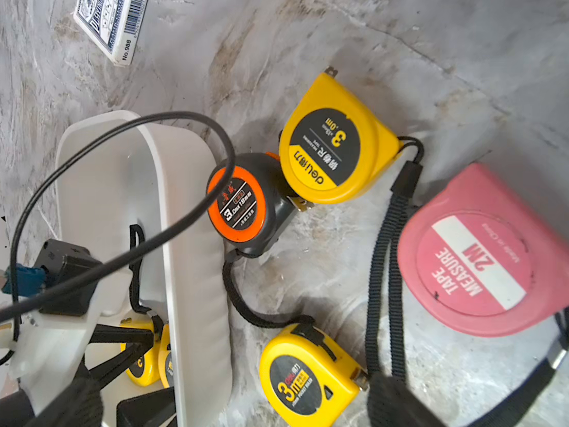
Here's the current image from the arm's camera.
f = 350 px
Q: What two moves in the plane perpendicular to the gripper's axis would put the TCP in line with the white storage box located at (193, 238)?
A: 30 mm to the left, 38 mm down
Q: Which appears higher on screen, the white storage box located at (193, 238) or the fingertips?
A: the white storage box located at (193, 238)
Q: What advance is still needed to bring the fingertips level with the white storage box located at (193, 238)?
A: 132 mm
